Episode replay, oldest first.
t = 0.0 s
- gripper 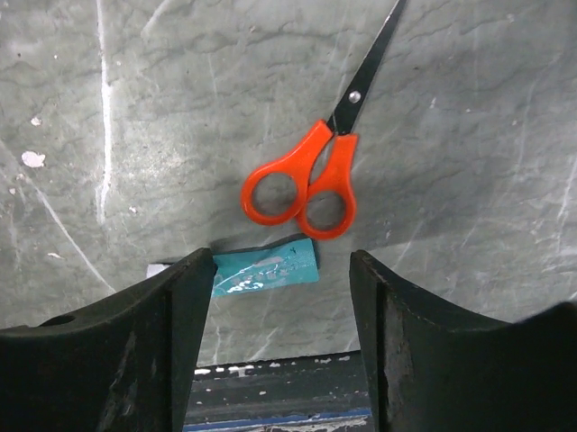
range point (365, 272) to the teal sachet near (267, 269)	5 cm
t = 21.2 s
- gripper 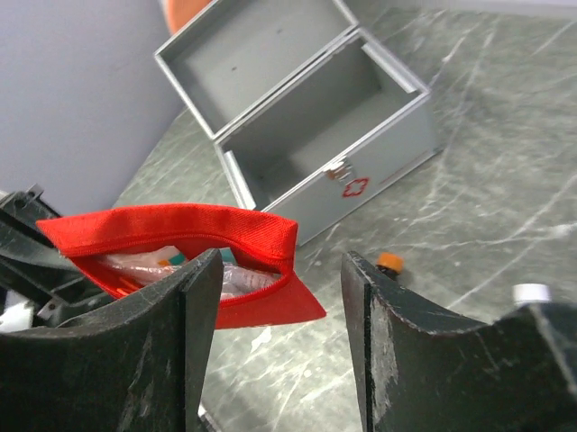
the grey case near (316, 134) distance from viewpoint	57 cm
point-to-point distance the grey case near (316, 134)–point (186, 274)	49 cm
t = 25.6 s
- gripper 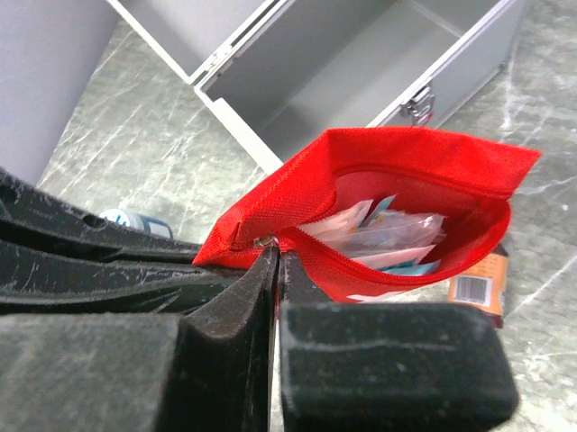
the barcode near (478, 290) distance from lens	29 cm
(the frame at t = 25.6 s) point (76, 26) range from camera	54 cm
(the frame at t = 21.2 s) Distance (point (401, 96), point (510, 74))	14 cm
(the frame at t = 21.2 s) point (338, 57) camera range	48 cm
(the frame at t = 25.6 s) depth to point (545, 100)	34 cm
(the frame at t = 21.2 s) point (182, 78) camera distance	54 cm
